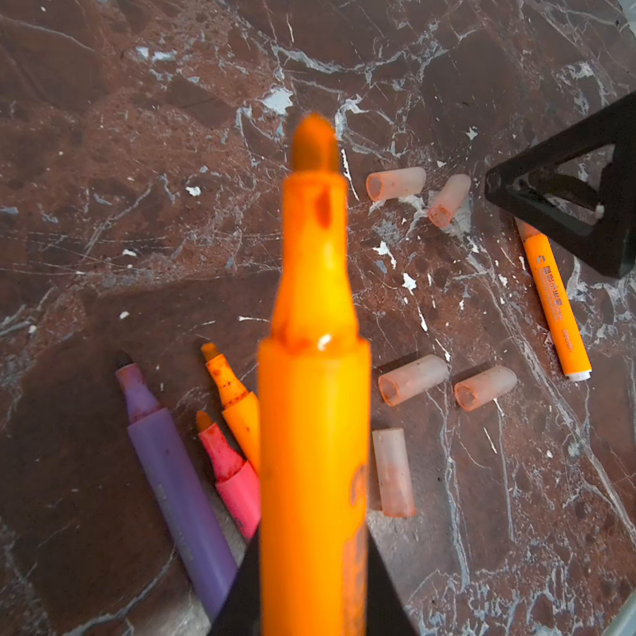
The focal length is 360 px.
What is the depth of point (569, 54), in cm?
37.8
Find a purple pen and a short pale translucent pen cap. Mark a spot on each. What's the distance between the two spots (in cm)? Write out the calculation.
Purple pen: pixel (201, 544), depth ~ 12.7 cm
Short pale translucent pen cap: pixel (484, 387), depth ~ 20.1 cm
Gap in the image plane ~ 14.1 cm
Depth gap = 20.1 - 12.7 = 7.4 cm
Distance = sqrt(gap in the image plane**2 + depth gap**2) = sqrt(14.1**2 + 7.4**2) = 15.9 cm
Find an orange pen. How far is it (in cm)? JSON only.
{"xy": [576, 365], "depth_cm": 24.0}
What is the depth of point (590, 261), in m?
0.158
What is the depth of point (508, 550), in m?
0.196
